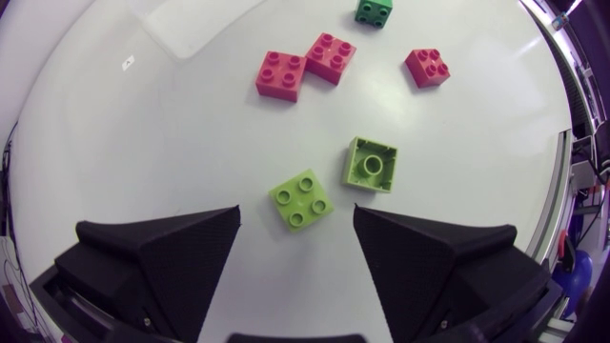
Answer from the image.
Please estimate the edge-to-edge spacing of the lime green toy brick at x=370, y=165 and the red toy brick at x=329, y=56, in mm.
approximately 46 millimeters
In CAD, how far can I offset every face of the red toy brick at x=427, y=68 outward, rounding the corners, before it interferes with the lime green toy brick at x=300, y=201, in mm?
approximately 126 millimeters
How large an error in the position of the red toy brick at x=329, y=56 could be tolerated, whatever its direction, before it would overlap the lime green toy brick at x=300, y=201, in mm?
approximately 70 millimeters
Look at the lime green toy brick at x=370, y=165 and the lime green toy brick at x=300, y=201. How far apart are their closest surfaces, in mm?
approximately 13 millimeters
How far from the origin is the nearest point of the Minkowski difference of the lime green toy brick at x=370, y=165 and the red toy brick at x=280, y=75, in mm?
approximately 50 millimeters
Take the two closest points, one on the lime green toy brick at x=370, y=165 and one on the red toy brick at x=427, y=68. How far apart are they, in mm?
approximately 73 millimeters
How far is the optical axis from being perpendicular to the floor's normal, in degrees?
approximately 84°
